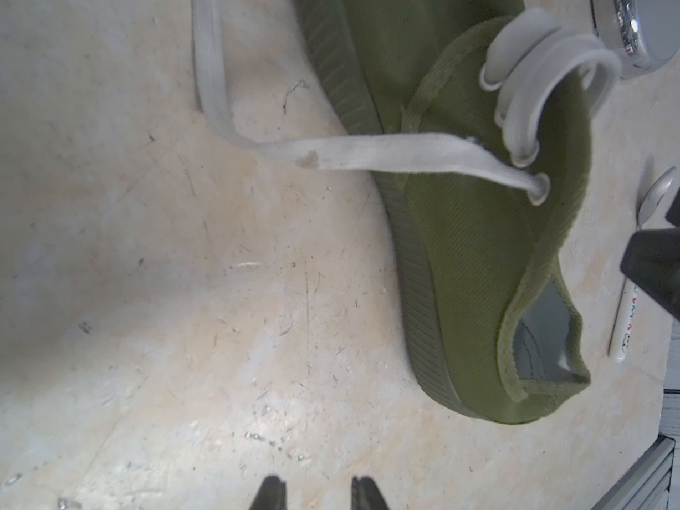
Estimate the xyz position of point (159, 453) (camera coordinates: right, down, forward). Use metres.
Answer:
(-0.067, 0.068, 0.128)

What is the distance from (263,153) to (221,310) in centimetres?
5.9

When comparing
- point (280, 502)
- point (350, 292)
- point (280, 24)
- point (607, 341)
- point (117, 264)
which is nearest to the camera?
point (280, 502)

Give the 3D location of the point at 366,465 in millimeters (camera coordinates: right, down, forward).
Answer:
(13, 105, 194)

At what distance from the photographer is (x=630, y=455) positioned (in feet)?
1.534

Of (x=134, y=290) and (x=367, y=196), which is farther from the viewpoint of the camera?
(x=367, y=196)

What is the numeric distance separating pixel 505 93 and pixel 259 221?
3.63 inches

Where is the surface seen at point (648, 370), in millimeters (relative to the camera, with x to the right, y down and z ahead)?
(366, 131, 475)

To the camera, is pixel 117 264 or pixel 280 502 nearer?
pixel 280 502

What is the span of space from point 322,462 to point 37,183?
0.157 metres

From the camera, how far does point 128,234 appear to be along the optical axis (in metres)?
0.118

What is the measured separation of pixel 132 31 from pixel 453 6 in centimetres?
10.8

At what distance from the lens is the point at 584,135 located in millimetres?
120

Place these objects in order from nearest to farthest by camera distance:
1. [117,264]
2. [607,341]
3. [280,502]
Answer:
[280,502], [117,264], [607,341]

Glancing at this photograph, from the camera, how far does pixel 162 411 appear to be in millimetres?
128

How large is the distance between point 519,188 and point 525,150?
13 millimetres

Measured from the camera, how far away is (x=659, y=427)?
57.9 cm

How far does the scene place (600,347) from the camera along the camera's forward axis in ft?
1.225

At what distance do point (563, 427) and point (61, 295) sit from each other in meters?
0.390

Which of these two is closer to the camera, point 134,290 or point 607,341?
point 134,290

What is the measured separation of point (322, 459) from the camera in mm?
175

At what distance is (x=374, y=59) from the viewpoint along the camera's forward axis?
13.2cm

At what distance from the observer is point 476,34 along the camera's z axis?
0.130 meters
